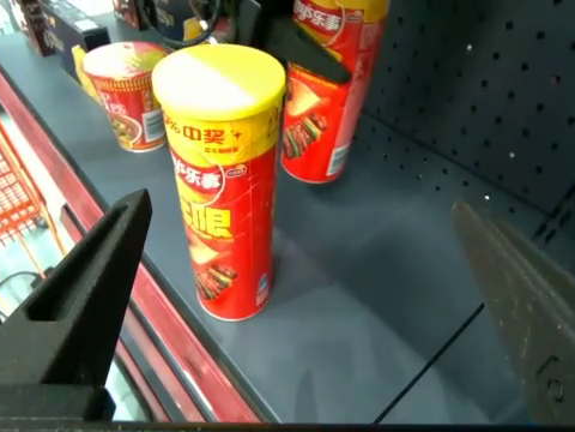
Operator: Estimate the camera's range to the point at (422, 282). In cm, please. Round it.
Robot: 38 centimeters
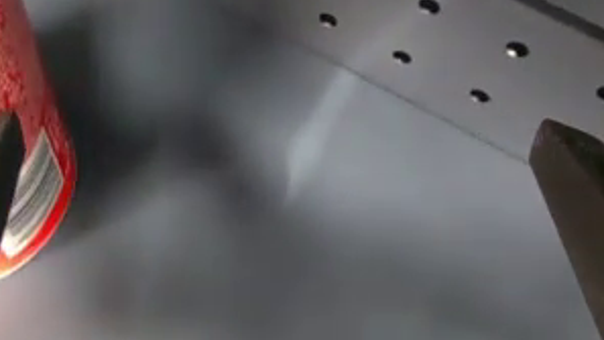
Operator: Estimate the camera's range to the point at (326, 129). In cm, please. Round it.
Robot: 22 centimeters
